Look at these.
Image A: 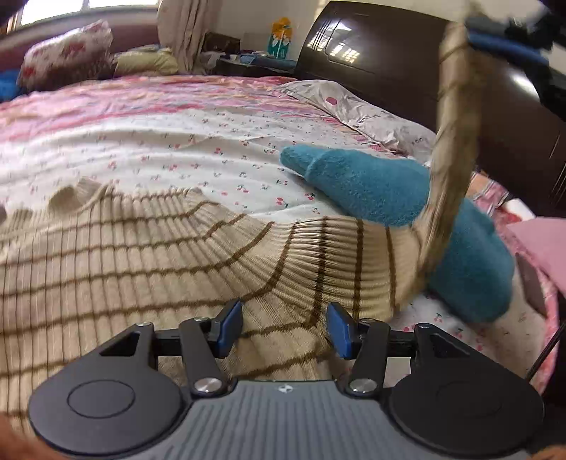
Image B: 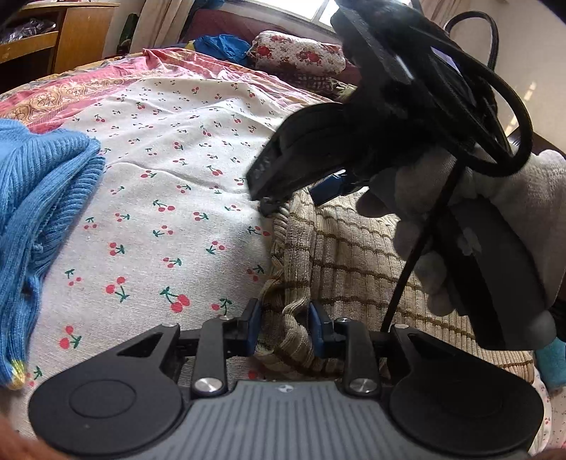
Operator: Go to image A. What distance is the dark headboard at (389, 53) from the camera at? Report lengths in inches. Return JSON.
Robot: {"result_in": 34.9}
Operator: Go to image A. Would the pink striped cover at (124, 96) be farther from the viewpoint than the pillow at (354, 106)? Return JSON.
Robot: {"result": false}
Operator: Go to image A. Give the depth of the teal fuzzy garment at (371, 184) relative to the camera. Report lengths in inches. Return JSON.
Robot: {"result_in": 10.2}
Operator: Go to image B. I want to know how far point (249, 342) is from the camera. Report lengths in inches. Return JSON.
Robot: {"result_in": 3.9}
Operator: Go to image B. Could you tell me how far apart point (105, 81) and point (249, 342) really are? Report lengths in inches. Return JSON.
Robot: {"result_in": 21.5}
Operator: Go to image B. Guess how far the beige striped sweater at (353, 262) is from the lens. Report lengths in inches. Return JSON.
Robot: {"result_in": 7.4}
